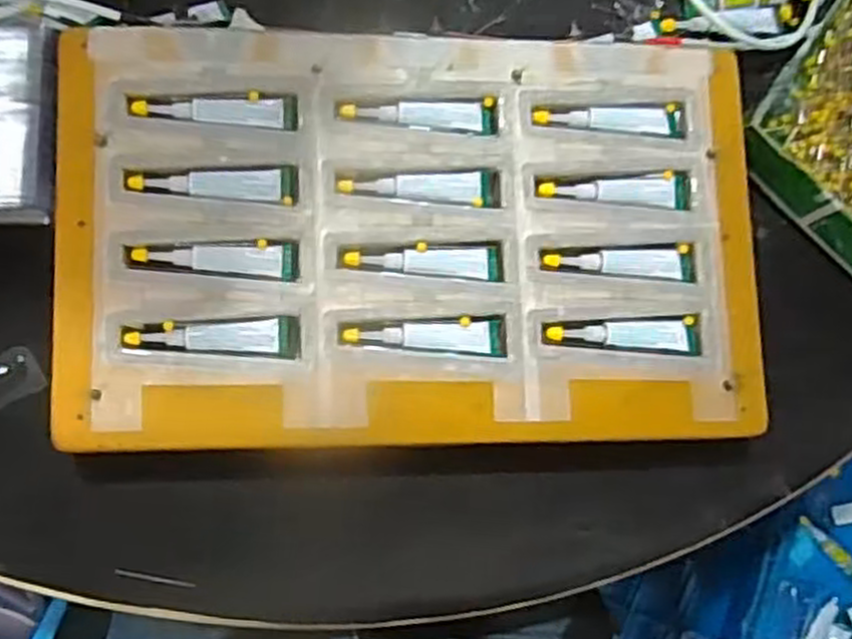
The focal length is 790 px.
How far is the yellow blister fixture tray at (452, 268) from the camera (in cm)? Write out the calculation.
Edge pixels: (55, 241), (754, 241)
Real size ≈ 38.6 cm
Apparent size = 754 − 55 = 699 px
Distance from the camera = focal length × real size ÷ apparent size = 790 × 38.6 ÷ 699 = 43.6 cm
